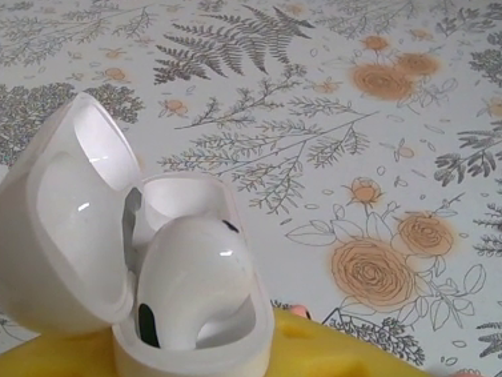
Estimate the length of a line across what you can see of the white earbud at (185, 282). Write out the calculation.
Actual size ≈ 1.5 cm
Edge pixels: (141, 271), (247, 298)
Size in pixels = sqrt((247 - 141)^2 + (298 - 271)^2) = 109 px
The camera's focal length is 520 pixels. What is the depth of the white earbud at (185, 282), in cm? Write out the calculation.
Depth = focal length * actual size / size in pixels = 520 * 1.5 / 109 = 7.2 cm
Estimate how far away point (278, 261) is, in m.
0.256
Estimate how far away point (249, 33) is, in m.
0.428
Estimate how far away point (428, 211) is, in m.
0.281
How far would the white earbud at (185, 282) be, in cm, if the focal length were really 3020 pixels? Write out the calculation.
Depth = focal length * actual size / size in pixels = 3020 * 1.5 / 109 = 41.6 cm
